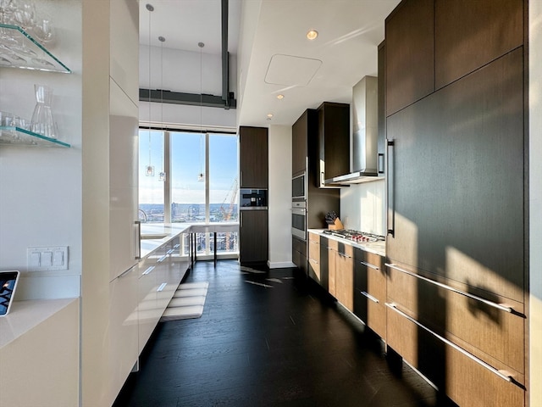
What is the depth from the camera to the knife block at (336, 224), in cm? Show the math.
Opposite edges: (327, 225), (343, 225)
Real size across the view ≈ 25.0 cm
Size in the image = 343 − 327 = 16 px
Focal length ≈ 240 px
Depth = focal length × real size ÷ size in the image = 240 × 25.0 ÷ 16 = 375.0 cm
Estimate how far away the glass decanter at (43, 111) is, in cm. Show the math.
Opposite edges: (47, 86), (42, 136)
Real size across the view ≈ 22.1 cm
Size in the image = √((47 − 42)² + (136 − 86)²) = 50 px
Depth = focal length × real size ÷ size in the image = 240 × 22.1 ÷ 50 = 106.1 cm
